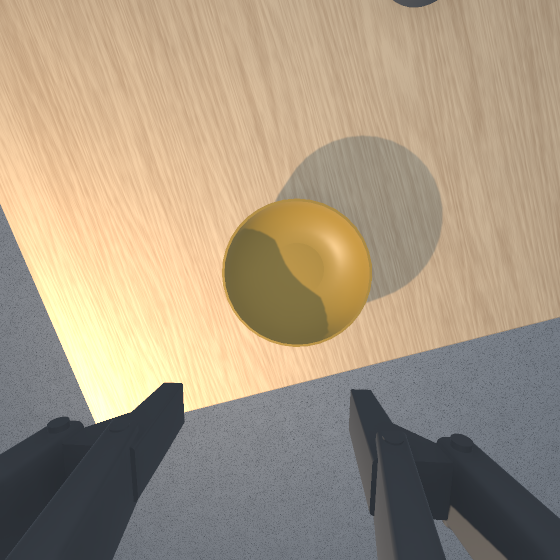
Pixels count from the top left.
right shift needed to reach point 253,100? no
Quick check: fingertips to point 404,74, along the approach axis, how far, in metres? 0.321 m
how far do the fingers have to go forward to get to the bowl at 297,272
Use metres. 0.323 m
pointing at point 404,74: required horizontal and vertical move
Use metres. 0.130 m to the right; 0.232 m up
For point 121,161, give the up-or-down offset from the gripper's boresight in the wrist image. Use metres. 0.141 m up
